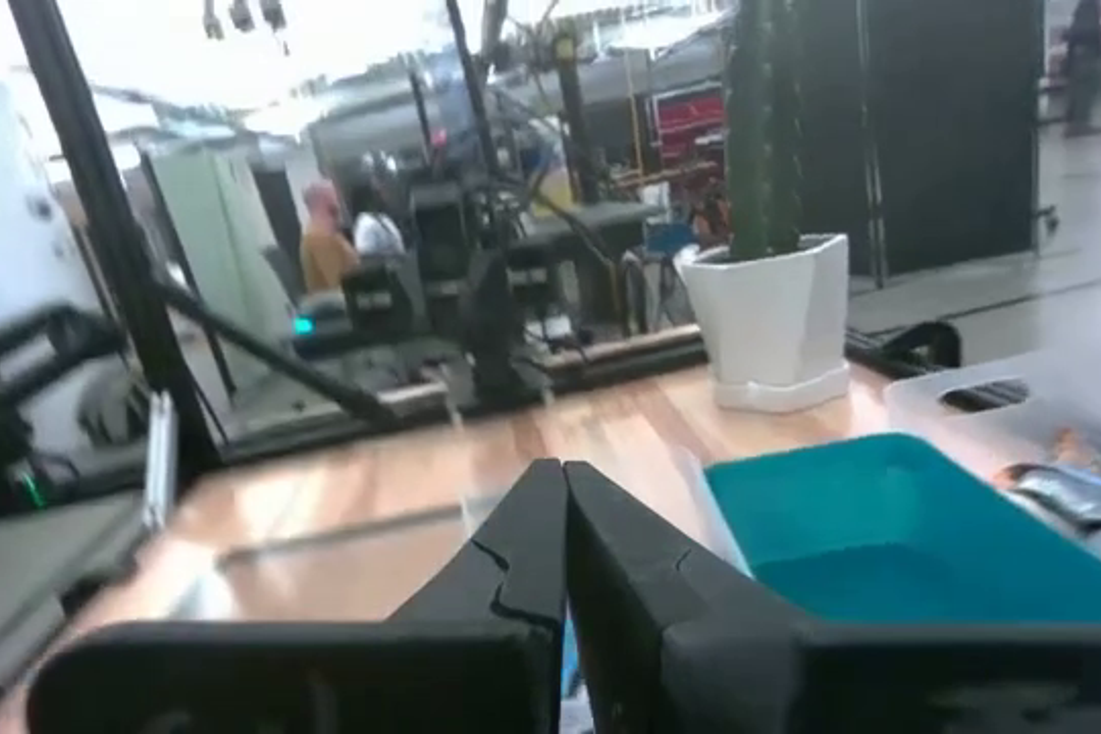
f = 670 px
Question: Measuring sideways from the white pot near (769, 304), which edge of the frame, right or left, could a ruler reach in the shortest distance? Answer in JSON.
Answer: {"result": "right"}

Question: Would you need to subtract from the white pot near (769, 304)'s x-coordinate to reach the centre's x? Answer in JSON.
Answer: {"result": "yes"}

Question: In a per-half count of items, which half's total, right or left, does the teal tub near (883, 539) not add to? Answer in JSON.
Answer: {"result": "left"}

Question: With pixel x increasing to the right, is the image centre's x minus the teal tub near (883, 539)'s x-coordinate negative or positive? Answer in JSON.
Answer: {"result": "negative"}

